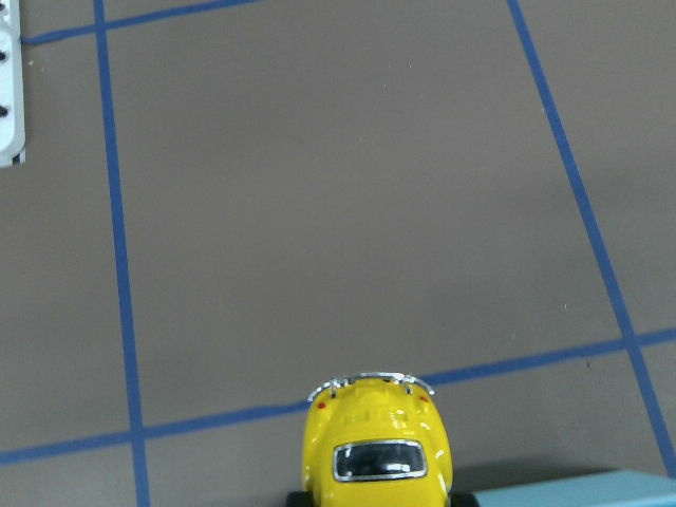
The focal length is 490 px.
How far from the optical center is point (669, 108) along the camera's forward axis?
0.44 m

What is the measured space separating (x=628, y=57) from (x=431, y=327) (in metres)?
0.32

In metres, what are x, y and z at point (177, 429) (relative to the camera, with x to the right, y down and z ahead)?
(-0.127, 0.141, 0.387)

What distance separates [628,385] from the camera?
15.07 inches

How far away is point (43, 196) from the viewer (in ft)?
1.44

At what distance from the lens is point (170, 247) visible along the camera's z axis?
0.42m

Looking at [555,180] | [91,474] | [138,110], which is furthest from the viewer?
[138,110]

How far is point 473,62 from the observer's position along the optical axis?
1.501 feet

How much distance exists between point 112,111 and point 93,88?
3.3cm

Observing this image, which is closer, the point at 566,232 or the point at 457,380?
the point at 457,380

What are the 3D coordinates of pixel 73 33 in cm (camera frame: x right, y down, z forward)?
(-26.2, -21.6, 48.1)

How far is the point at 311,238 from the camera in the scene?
421 millimetres

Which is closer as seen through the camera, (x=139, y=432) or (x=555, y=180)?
(x=139, y=432)

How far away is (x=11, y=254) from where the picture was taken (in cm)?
42.7

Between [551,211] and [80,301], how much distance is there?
1.345 ft

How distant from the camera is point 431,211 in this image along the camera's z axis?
1.387 ft

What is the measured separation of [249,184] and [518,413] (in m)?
0.29

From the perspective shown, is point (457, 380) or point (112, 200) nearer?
point (457, 380)

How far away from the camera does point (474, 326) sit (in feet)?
1.31

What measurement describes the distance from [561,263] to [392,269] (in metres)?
0.14

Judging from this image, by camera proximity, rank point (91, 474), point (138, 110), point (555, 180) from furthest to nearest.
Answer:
point (138, 110)
point (555, 180)
point (91, 474)

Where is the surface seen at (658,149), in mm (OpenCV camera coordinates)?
(284, -91, 430)

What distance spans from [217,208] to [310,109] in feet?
0.41
